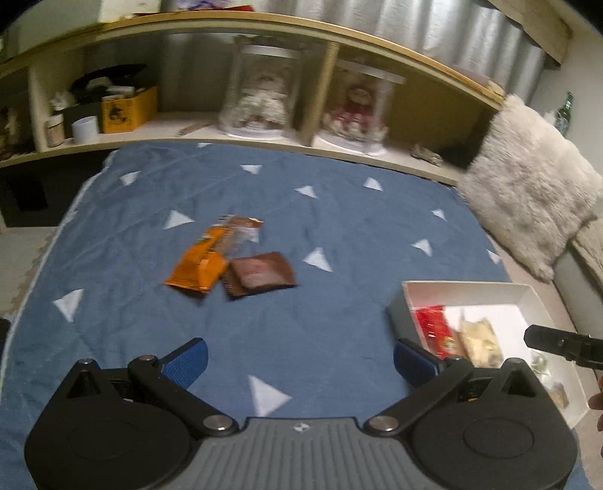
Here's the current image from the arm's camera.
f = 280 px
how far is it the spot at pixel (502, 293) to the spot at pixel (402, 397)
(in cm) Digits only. 28.4
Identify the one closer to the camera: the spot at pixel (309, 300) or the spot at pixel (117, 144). spot at pixel (309, 300)
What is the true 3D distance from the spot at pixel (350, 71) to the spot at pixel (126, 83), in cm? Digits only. 56.8
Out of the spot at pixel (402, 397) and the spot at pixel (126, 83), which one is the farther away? spot at pixel (126, 83)
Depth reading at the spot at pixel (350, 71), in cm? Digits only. 52.7
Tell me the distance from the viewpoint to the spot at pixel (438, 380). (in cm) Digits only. 7.9
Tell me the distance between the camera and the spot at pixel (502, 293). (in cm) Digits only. 39.7
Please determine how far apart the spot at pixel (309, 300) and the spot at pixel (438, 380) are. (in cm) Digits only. 26.2
